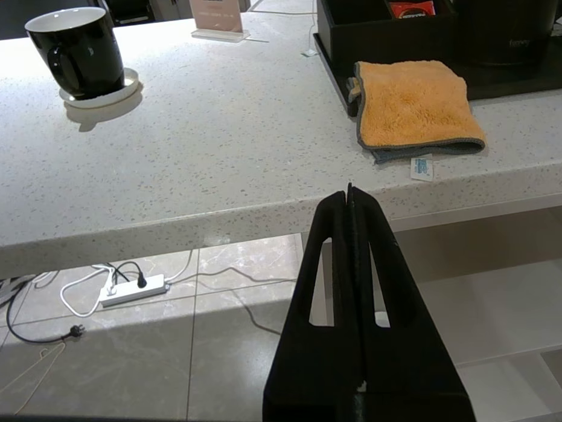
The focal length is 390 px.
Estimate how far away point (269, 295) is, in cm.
127.8
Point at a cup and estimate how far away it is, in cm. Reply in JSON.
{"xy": [82, 54], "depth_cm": 44.6}
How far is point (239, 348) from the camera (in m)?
1.160
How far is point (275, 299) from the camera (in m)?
1.266
